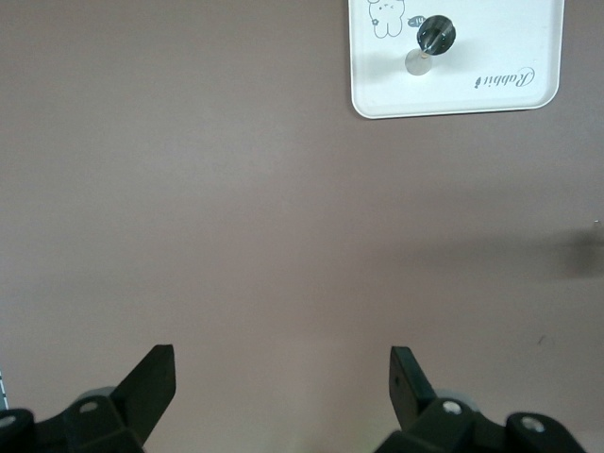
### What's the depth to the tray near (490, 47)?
550 millimetres

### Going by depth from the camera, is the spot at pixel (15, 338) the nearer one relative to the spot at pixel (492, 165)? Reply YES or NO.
NO

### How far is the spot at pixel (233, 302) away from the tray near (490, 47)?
587 millimetres

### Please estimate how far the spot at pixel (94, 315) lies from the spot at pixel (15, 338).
177 millimetres

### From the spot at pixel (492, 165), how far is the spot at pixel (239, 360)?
551 millimetres

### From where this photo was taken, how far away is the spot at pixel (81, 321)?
689 millimetres

